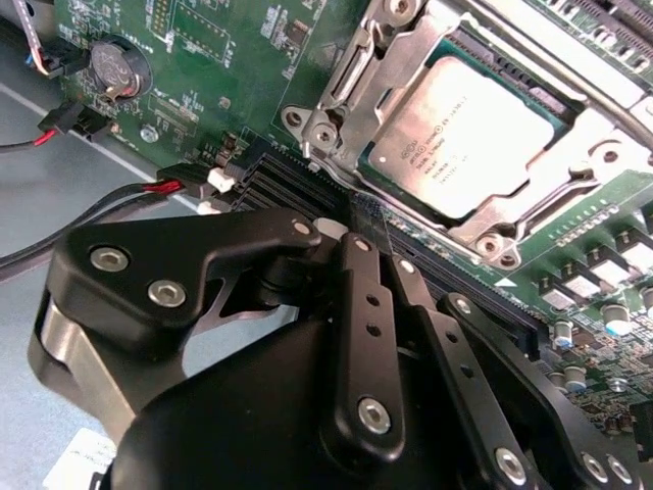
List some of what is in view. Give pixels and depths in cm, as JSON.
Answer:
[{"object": "cover", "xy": [408, 46], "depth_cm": 10.6}, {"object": "cpu", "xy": [463, 137], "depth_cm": 11.7}]

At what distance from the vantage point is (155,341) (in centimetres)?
6.9

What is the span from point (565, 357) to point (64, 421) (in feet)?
0.631

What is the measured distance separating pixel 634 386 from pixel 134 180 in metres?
0.236

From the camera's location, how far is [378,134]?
12.7 centimetres

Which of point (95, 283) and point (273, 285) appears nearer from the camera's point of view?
point (95, 283)

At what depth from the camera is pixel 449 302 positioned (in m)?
0.119

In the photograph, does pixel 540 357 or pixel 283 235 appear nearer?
pixel 283 235

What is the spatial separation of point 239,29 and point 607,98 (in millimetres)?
108

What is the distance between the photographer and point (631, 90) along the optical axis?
0.332ft

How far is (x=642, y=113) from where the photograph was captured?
0.339ft

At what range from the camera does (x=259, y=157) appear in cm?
14.8

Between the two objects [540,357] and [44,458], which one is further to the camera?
[540,357]

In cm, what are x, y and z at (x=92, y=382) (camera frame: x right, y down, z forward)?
(-4.0, 2.4, 6.8)

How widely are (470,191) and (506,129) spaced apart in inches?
0.92

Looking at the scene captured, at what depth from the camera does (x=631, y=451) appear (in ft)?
0.597

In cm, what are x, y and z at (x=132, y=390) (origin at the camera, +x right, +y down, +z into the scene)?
(-3.1, 2.4, 6.4)

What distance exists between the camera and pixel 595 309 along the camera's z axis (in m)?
0.153
